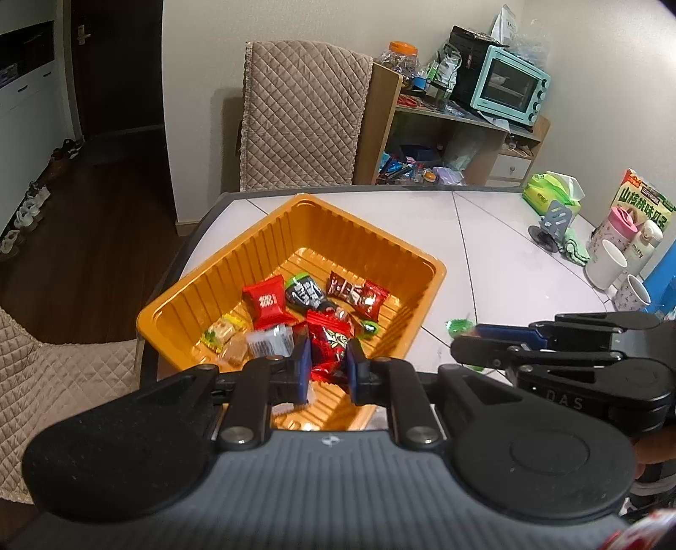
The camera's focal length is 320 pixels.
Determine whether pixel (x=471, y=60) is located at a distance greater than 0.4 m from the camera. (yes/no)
Yes.

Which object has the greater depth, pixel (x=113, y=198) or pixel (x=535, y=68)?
Pixel (x=113, y=198).

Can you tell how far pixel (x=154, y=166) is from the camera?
1.864 m.

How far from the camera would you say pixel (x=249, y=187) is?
1.101 m.

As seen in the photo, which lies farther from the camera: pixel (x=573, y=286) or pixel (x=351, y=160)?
Pixel (x=351, y=160).

